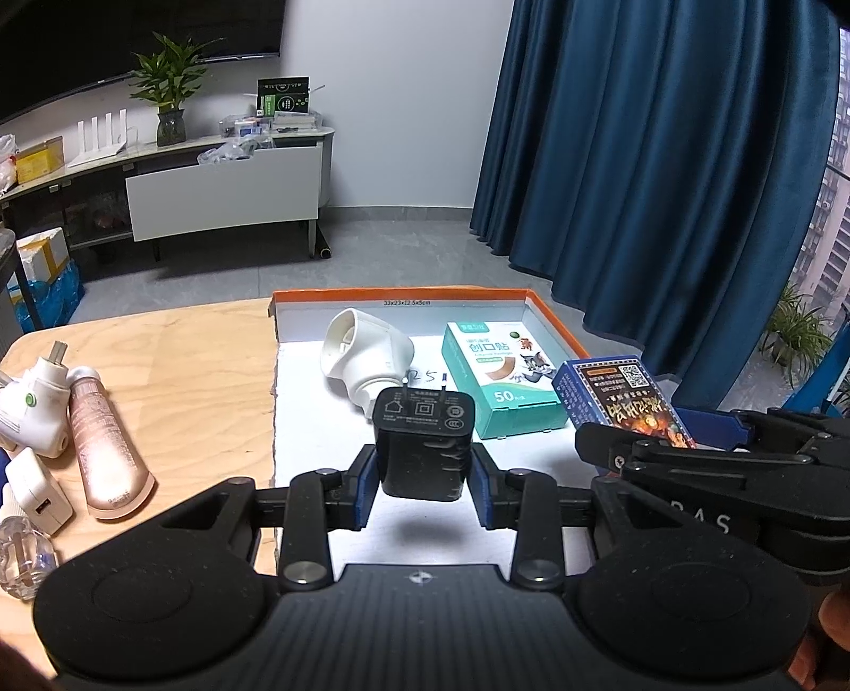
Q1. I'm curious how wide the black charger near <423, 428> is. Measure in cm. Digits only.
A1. 3.2

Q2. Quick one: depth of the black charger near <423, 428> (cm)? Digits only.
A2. 13.1

